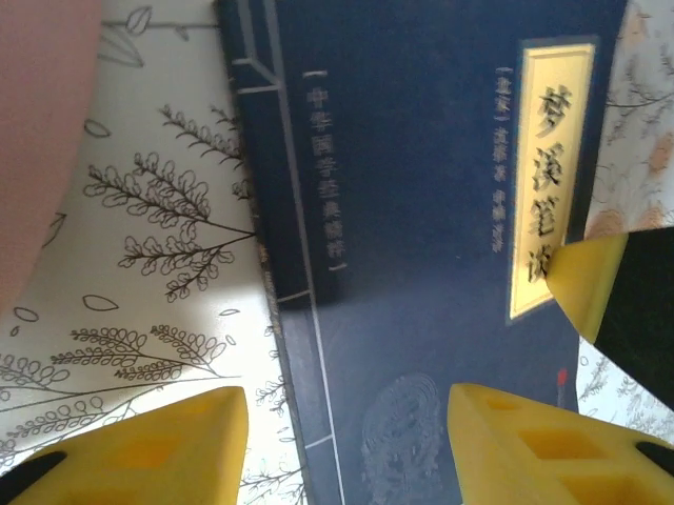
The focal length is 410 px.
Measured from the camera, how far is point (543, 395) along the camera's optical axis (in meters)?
0.18

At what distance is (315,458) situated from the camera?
0.12 m

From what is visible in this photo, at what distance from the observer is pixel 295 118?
95 mm

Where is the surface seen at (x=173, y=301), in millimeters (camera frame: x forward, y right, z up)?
(97, -40, -11)

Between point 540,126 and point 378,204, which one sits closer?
point 378,204

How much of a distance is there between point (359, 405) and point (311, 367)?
24 mm

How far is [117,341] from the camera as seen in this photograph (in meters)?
0.09

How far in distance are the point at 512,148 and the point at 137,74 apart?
107mm

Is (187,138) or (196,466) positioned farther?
(187,138)

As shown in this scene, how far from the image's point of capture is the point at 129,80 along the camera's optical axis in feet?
0.27

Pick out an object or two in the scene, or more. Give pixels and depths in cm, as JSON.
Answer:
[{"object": "backpack", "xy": [42, 126], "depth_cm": 7.6}]

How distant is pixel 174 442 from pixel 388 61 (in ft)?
0.31

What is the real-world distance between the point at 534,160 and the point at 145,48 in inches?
4.63

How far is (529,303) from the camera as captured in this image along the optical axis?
158 millimetres

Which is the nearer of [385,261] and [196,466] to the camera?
[196,466]

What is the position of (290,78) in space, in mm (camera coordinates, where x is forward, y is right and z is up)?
(92, -11, 40)

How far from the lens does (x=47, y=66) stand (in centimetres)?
7.4

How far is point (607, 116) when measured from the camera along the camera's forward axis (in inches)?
6.44
